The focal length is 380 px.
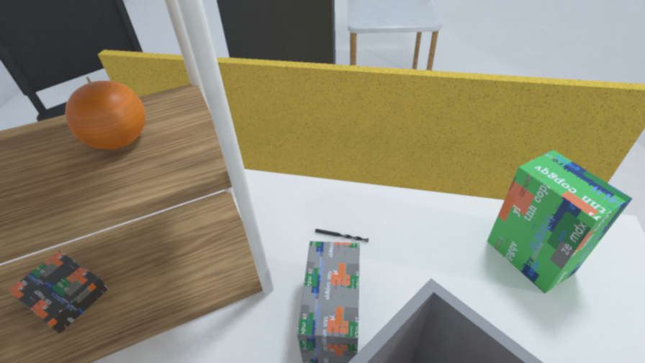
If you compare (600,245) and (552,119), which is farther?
(552,119)

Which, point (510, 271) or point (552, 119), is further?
point (552, 119)

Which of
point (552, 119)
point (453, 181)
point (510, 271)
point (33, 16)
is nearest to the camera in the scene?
point (510, 271)

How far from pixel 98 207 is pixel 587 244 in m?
0.535

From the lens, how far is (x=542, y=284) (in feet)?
1.651

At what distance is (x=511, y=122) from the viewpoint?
2.169 ft

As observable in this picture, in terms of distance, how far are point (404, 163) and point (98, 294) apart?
57.4 cm

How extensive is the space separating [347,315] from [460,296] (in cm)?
18.5

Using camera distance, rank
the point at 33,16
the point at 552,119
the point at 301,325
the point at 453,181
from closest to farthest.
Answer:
the point at 301,325 < the point at 552,119 < the point at 453,181 < the point at 33,16

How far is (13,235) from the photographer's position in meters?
0.328

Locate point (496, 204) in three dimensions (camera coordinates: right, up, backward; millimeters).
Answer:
(288, -39, -624)

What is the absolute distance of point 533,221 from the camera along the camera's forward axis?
0.477 m

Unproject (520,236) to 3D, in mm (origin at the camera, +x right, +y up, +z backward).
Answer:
(266, -74, -507)

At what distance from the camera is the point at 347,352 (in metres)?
0.424

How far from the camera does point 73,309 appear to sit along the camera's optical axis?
48.2 centimetres

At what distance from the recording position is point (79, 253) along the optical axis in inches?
22.32

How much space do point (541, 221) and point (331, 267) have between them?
266mm

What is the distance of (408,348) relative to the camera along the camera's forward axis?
38.0 centimetres

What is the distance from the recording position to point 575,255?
45.4cm

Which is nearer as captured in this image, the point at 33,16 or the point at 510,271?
the point at 510,271

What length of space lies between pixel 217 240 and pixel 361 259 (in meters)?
0.219

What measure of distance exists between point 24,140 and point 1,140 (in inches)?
1.14

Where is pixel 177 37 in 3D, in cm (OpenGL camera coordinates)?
(-17.7, 17.7, -46.0)
